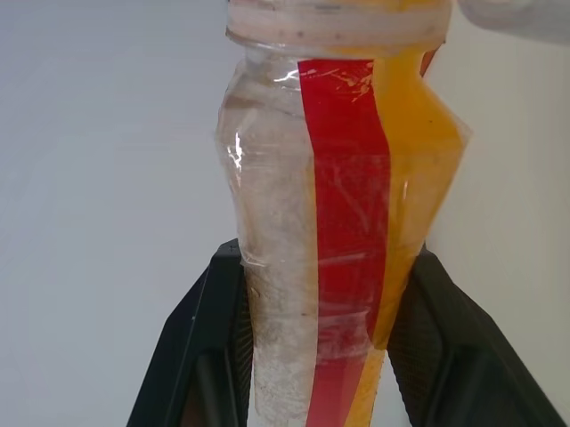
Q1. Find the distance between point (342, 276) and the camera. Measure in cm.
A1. approximately 6.8 centimeters

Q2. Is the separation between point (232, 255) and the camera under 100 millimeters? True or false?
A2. true

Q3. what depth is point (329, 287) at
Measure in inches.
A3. approximately 2.7 inches

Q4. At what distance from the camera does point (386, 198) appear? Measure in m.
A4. approximately 0.060 meters

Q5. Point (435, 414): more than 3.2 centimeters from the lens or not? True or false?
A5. true

